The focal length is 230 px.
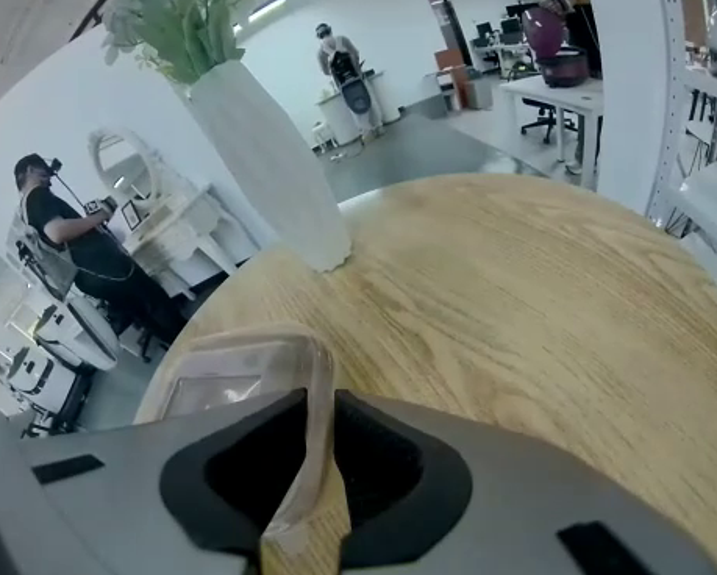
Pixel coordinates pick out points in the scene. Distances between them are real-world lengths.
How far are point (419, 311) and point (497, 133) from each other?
3094 mm

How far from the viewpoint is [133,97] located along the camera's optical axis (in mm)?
773

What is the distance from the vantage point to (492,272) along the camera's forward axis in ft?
0.57

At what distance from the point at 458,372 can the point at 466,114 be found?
157.54 inches

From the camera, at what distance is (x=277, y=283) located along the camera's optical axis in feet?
0.92

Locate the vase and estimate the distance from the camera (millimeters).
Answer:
(267,164), 164 millimeters

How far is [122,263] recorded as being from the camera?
86.1 cm

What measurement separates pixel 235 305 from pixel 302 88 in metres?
4.07

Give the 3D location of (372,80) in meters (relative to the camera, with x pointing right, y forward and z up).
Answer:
(0.279, 2.563, 2.785)

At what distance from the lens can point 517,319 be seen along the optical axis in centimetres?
14.5

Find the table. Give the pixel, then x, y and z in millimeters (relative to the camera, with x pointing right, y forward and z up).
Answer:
(528, 303), at (118, 148, -12)

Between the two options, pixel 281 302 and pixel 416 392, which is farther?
pixel 281 302

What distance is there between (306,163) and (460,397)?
205 mm

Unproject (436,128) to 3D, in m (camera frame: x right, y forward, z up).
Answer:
(0.925, 2.314, 1.758)

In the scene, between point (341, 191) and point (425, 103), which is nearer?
point (341, 191)

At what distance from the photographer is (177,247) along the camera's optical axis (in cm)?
111.8

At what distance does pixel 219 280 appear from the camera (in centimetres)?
187.9

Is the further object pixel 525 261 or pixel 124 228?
pixel 124 228

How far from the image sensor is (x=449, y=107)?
2984mm
